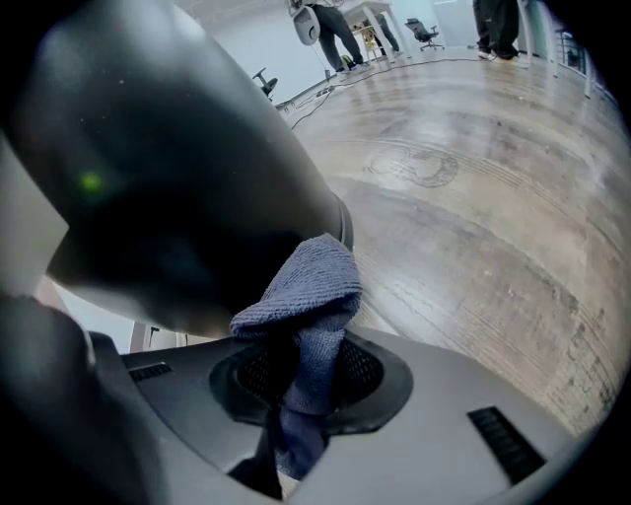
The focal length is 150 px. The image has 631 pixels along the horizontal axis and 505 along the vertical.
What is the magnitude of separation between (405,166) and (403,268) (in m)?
0.125

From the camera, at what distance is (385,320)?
93mm

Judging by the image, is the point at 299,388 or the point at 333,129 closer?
the point at 299,388

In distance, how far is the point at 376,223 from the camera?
13.3 centimetres

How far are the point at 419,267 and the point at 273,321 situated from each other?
104mm

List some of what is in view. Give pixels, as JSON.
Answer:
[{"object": "blue cloth", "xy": [307, 281]}]

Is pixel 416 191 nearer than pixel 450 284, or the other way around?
pixel 450 284

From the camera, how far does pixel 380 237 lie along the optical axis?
12.5 centimetres

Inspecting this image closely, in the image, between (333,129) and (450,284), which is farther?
(333,129)

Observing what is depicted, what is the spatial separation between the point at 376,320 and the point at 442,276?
56 mm

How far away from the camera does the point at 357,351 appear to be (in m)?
0.065

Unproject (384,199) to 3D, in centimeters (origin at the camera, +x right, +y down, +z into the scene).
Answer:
(7.2, -5.2, 13.9)

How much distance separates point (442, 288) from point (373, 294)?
0.163 feet

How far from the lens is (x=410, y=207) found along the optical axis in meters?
0.120

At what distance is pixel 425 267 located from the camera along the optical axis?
0.307 ft

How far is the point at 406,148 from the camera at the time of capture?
0.154 meters

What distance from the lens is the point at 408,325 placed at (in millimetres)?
83

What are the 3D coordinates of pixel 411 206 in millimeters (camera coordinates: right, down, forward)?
(90, -40, 120)
